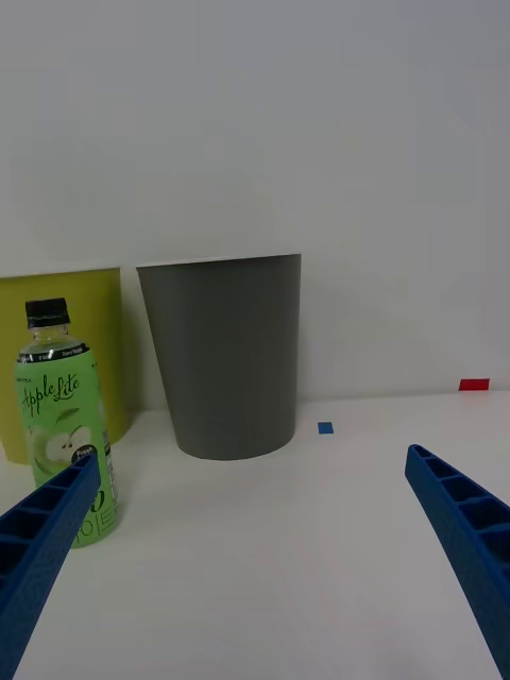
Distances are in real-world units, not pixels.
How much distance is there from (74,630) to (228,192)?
0.513 meters

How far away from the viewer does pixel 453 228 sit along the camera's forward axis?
58.9 cm

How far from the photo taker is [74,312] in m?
0.474

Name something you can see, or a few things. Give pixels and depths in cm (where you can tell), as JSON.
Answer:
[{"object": "light green bin", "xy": [95, 351]}, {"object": "gray bin", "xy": [225, 357], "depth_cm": 44.8}, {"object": "translucent green plastic bottle", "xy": [63, 419], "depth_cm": 32.2}]

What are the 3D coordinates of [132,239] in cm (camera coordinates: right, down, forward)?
(-17.6, -14.8, 60.4)

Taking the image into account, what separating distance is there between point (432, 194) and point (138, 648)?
0.602 m

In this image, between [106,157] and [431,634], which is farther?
[106,157]

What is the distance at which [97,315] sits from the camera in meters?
0.499

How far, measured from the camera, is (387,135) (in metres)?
0.559

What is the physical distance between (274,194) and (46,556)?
55.2 cm

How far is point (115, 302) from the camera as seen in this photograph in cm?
53.4

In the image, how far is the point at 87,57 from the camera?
54.3cm

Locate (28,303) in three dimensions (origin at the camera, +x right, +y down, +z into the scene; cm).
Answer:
(-17.4, -2.9, 32.1)

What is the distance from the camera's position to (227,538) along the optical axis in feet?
1.148

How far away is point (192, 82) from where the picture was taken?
1.794 feet

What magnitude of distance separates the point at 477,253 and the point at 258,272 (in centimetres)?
36.6

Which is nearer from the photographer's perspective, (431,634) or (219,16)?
(431,634)

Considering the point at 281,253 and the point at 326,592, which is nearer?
the point at 326,592
